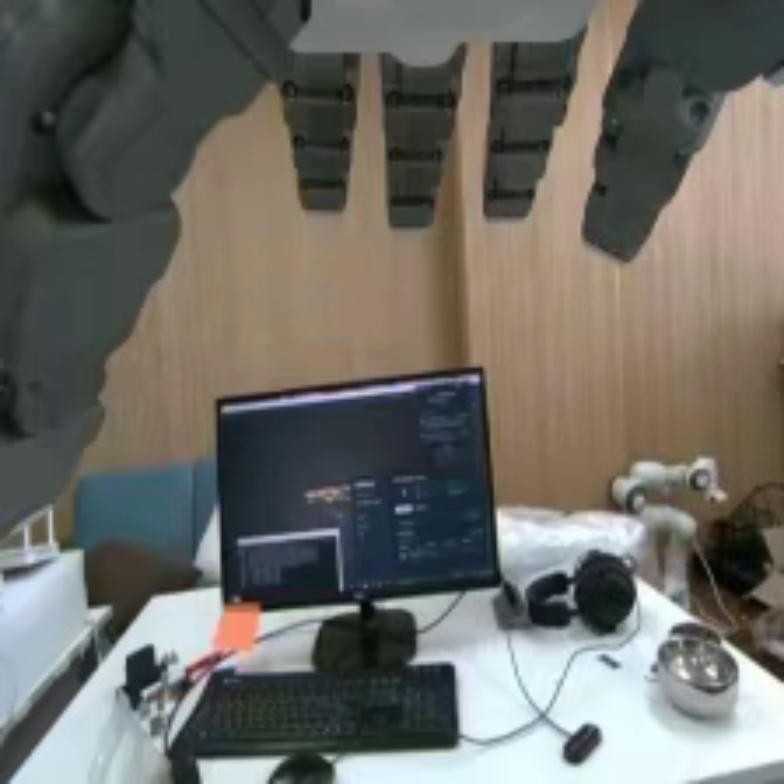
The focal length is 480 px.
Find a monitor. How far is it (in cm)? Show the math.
Location: (358, 491)
Edge pixels: (220, 503), (492, 477)
Span in the image = sqrt((492 - 220)^2 + (503 - 477)^2) = 273 px
Real span ≈ 53.8 cm
Depth = focal length * real span / span in the image = 480 * 53.8 / 273 = 94.6 cm
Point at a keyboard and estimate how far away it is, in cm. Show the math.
Location: (323, 708)
Edge pixels: (192, 718), (458, 705)
Span in the image = sqrt((458 - 192)^2 + (718 - 705)^2) = 266 px
Real span ≈ 43.7 cm
Depth = focal length * real span / span in the image = 480 * 43.7 / 266 = 78.9 cm
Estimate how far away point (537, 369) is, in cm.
257.0
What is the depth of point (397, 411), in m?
0.958
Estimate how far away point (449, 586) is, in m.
0.931
